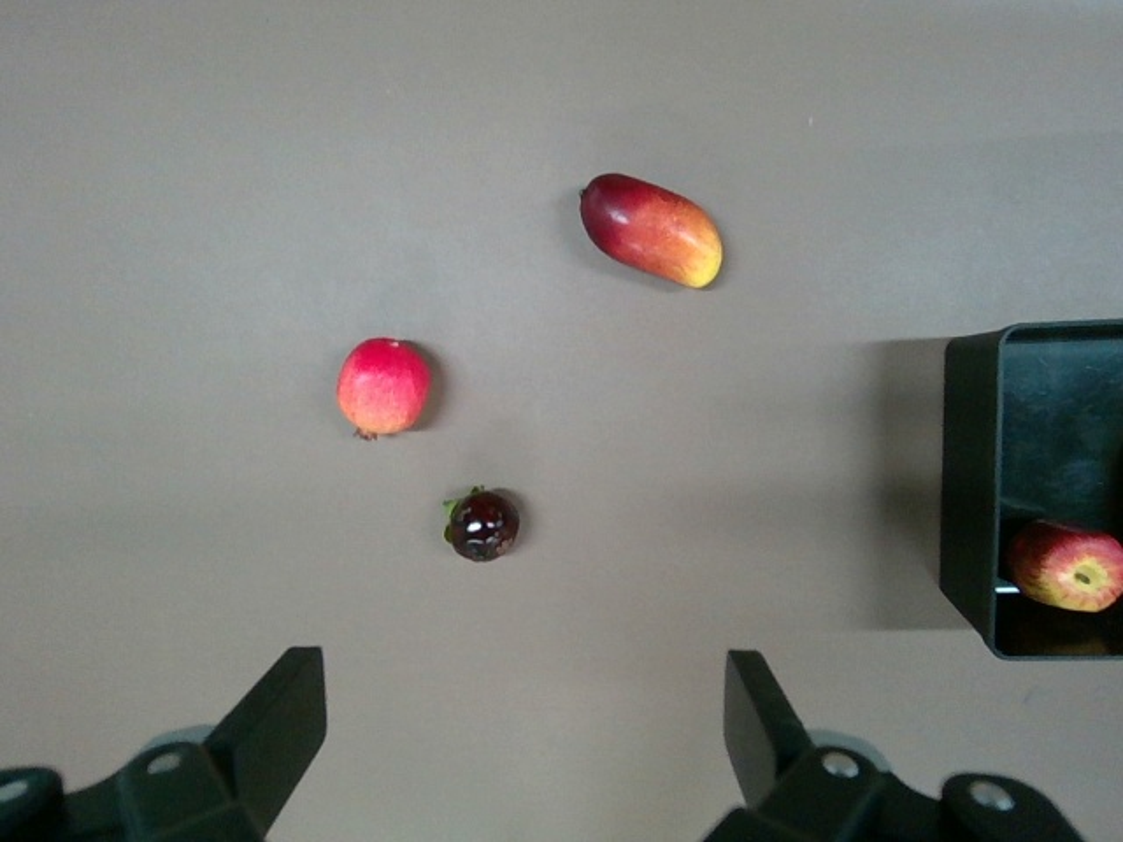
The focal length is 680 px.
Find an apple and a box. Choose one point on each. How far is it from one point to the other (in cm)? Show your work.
Apple: pixel (1065, 565), depth: about 51.1 cm
Box: pixel (974, 493), depth: about 51.0 cm
Gap in the image plane: about 8.9 cm
Depth gap = 51.1 - 51.0 = 0.1 cm
Distance = sqrt(gap in the image plane^2 + depth gap^2) = sqrt(8.9^2 + 0.1^2) = 8.9 cm
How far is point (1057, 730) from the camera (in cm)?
59.3
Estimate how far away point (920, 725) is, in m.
0.60
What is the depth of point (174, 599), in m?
0.65
